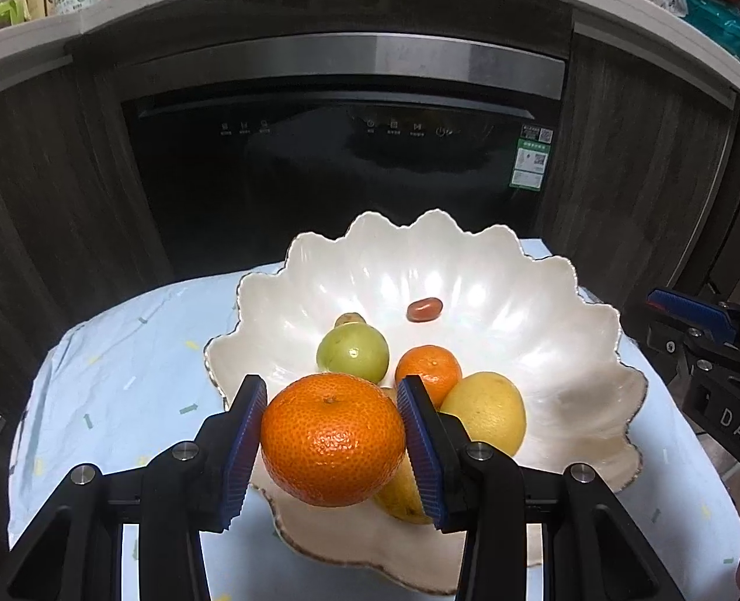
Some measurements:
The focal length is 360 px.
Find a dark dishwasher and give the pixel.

336,158

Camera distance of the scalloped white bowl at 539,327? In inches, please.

11 inches

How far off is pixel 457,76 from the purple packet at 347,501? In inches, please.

I can't see the purple packet here.

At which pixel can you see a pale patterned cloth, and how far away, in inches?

125,362, 10 inches

